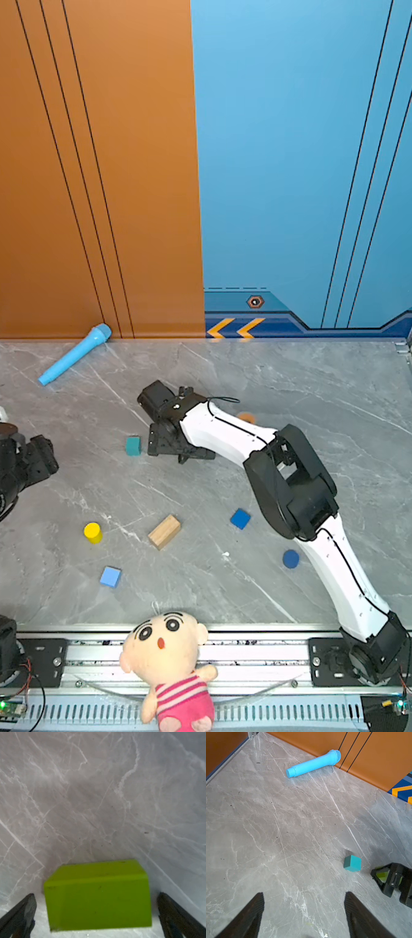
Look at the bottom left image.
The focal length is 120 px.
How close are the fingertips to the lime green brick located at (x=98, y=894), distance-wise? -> 0.029m.
